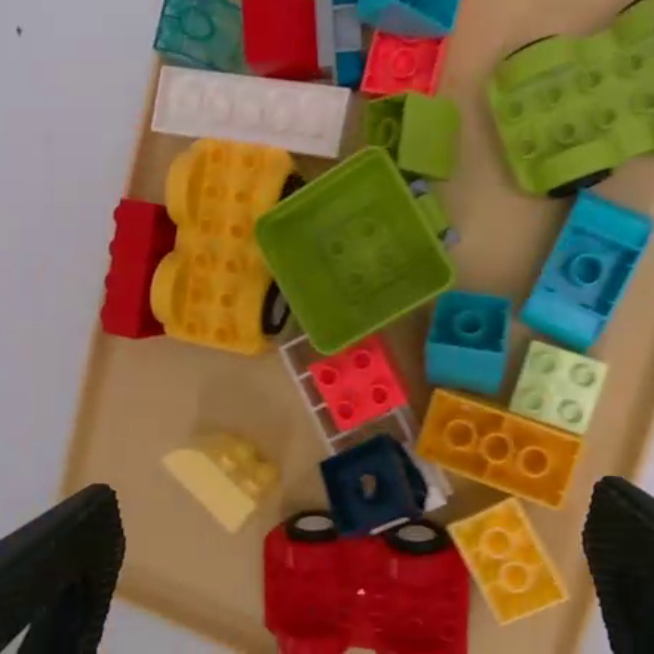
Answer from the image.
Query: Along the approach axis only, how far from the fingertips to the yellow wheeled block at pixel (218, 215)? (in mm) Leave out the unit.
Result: 191
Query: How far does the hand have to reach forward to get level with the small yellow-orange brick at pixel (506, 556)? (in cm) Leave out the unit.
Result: 10.5
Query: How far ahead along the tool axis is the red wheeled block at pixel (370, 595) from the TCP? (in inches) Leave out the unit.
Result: 4.2
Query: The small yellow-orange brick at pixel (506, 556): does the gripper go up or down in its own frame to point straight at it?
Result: down
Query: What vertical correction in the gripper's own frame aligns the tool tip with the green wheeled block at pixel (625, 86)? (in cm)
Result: 5.0 up
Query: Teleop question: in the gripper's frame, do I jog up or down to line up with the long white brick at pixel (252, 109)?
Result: up
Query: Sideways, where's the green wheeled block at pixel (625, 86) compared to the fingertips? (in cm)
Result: 10.6 right
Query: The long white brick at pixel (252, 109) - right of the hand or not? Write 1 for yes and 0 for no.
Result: 0
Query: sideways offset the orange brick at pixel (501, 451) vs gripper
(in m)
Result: 0.063 right
